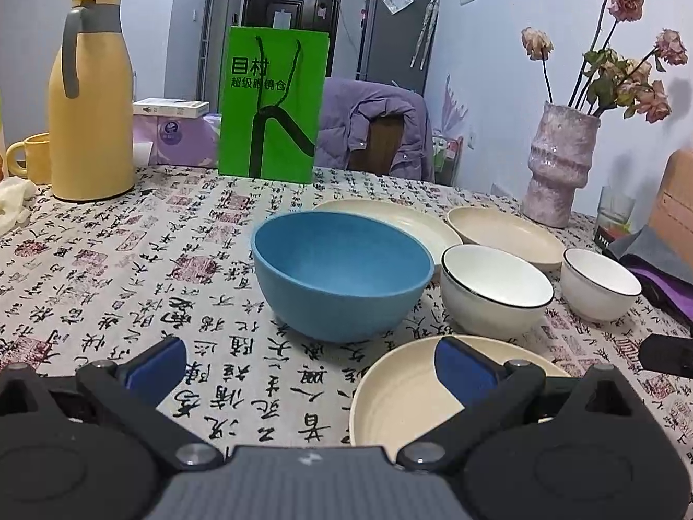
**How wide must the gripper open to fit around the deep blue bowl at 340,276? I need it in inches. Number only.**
4.9

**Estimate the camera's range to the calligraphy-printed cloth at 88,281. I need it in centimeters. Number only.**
34.6

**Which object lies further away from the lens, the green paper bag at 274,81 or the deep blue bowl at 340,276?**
green paper bag

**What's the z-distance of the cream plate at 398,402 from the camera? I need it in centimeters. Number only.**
25.9

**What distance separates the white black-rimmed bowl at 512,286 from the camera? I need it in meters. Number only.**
0.368

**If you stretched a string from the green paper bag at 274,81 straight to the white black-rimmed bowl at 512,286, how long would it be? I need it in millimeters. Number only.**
503

